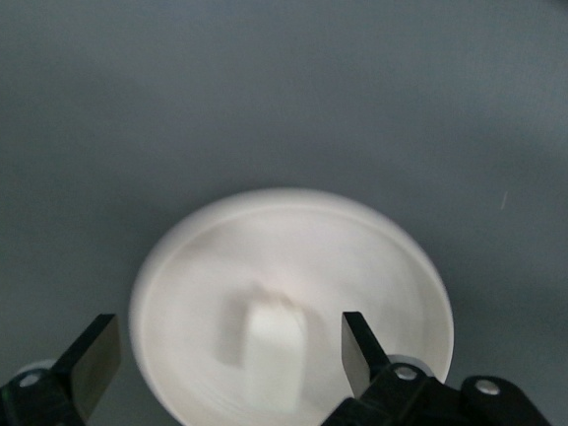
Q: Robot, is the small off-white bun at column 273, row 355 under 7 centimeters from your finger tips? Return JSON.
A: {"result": false}
